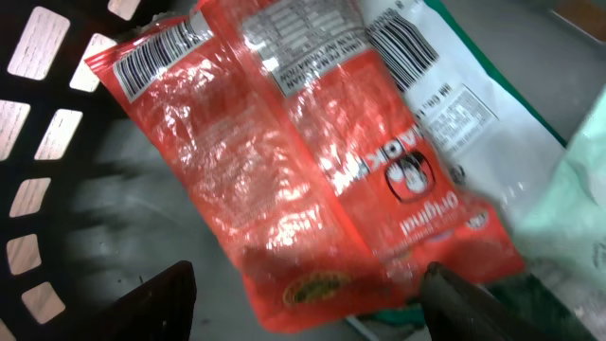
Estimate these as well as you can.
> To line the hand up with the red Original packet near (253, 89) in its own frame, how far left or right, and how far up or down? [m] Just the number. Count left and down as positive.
(0.018, -0.050)
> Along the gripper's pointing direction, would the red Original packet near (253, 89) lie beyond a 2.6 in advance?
No.
